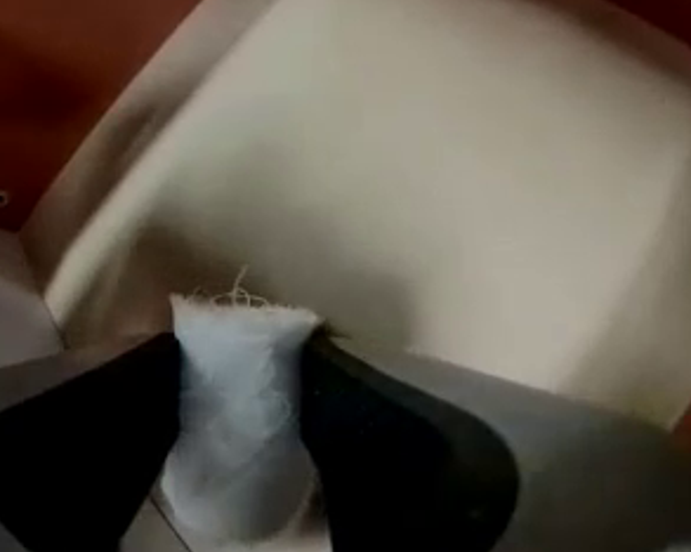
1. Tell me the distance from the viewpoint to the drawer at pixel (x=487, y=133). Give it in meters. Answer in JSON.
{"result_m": 0.118}
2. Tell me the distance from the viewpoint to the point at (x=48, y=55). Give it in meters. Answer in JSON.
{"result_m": 0.099}
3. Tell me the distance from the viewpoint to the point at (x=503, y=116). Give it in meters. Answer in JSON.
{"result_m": 0.118}
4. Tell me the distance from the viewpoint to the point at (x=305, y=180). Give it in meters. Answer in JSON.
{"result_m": 0.127}
